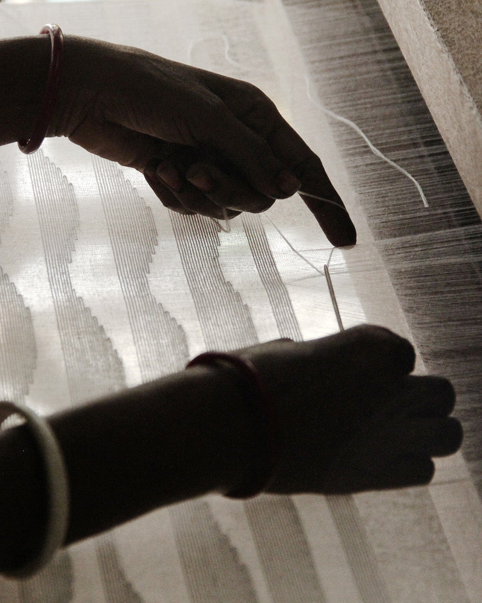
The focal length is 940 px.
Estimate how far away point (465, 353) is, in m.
0.45
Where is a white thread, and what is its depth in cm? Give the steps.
Pixel: (366, 141)
Edges: (305, 77), (428, 201)
Size in the image = √((428 − 305)² + (201 − 77)²) = 175 px
Actual size ≈ 10.1 cm
Distance = focal length × actual size ÷ size in the image = 940 × 10.1 ÷ 175 = 54.3 cm
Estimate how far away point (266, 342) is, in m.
0.44
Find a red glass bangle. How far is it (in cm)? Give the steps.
Pixel: (268, 414)
Edges: (234, 354), (265, 487)
Size in the image = √((265 − 234)² + (487 − 354)²) = 137 px
Actual size ≈ 5.9 cm
Distance = focal length × actual size ÷ size in the image = 940 × 5.9 ÷ 137 = 40.5 cm
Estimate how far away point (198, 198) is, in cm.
47.7
